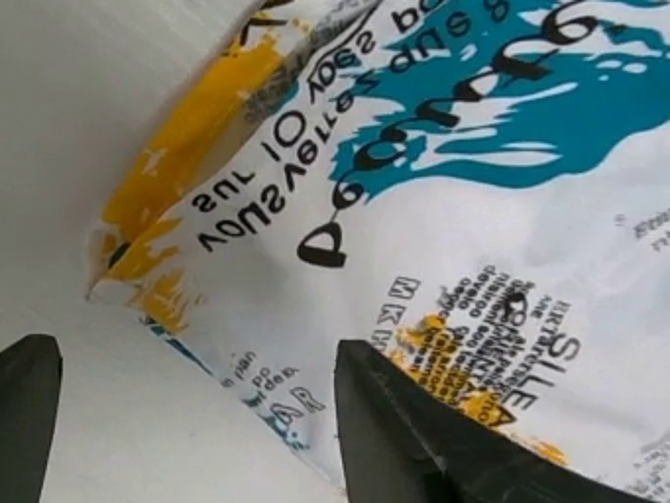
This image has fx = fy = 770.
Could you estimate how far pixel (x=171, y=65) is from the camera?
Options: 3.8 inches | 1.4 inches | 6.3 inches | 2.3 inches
6.3 inches
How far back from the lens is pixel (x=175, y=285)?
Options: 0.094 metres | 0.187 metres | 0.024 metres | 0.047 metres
0.187 metres
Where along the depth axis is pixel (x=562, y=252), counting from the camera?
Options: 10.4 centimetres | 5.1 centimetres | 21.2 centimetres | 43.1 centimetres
21.2 centimetres
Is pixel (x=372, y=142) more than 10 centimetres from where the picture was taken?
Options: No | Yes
Yes
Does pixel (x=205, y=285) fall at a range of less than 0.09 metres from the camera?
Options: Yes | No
No
